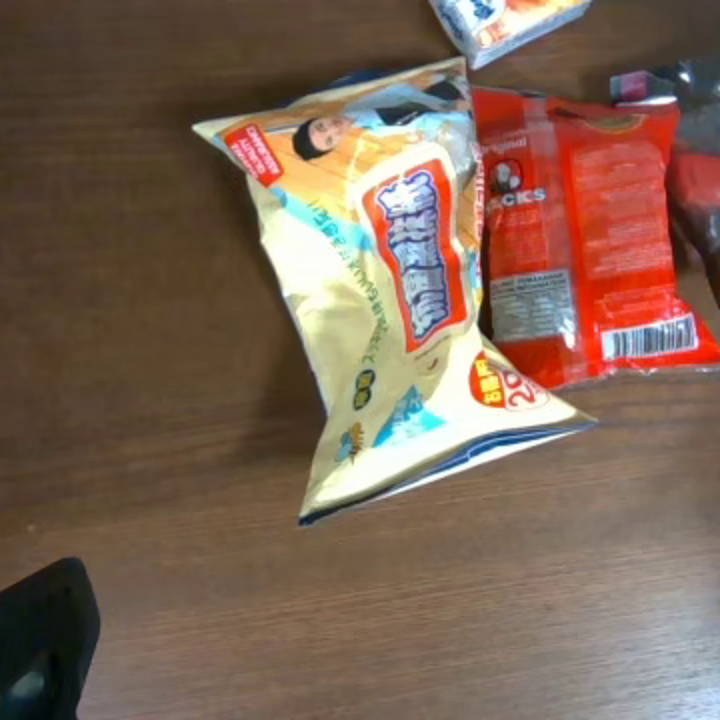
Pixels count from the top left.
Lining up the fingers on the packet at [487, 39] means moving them 34 millimeters right and 75 millimeters up.
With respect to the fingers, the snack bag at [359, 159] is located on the left.
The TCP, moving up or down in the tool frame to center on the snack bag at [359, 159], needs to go 26 millimeters up.
